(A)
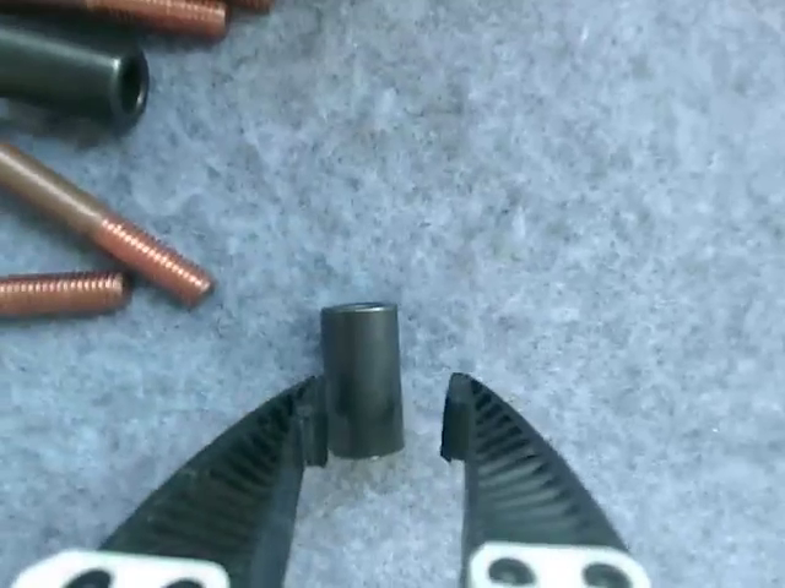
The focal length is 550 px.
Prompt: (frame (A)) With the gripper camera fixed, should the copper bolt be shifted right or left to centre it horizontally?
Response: Right

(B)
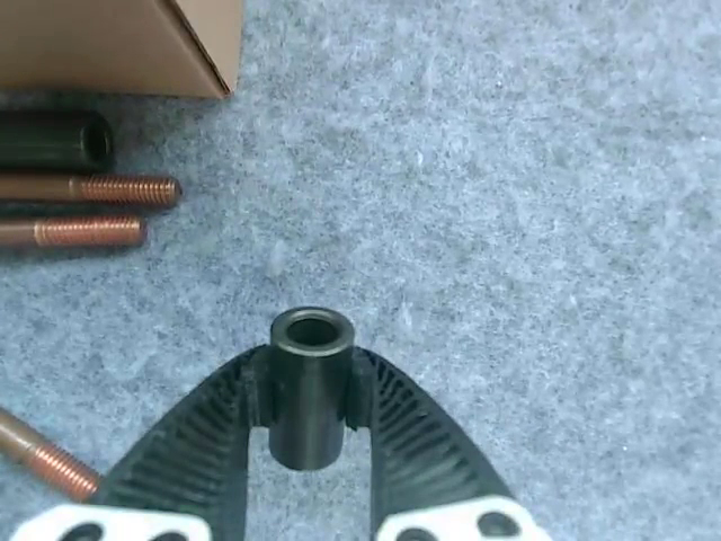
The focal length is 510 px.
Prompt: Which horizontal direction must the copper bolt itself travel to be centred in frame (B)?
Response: Right

